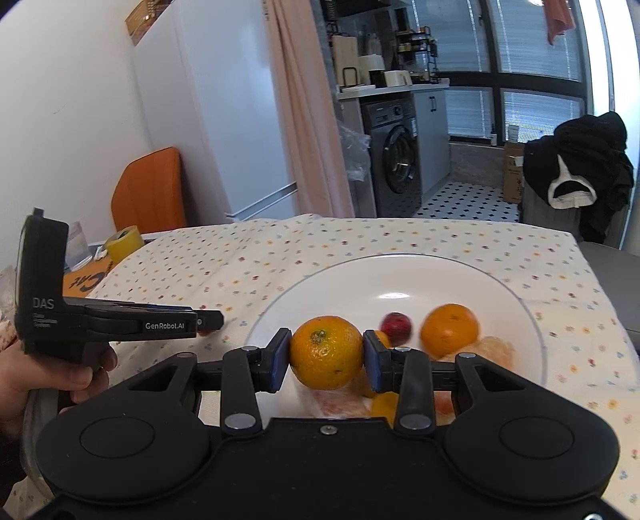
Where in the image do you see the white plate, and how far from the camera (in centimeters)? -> (360, 276), 26cm
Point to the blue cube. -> I can't see the blue cube here.
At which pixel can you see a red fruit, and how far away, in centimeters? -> (396, 323), 22cm
